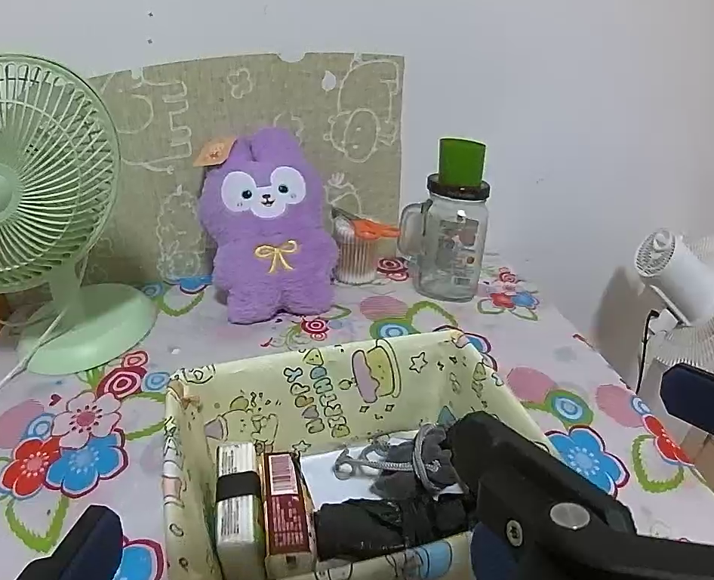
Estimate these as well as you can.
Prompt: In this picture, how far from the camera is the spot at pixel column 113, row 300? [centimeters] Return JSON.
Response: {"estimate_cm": 49.4}

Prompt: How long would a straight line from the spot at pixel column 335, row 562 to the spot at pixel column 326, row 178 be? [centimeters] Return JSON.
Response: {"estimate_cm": 46.9}

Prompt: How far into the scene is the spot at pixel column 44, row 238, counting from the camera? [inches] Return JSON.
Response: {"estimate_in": 12.6}

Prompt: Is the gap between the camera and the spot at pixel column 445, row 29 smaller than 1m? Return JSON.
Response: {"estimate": true}

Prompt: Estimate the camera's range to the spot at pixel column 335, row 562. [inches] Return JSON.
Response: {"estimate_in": 9.2}

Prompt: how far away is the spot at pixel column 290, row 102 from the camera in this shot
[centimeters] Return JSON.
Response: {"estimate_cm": 53.6}

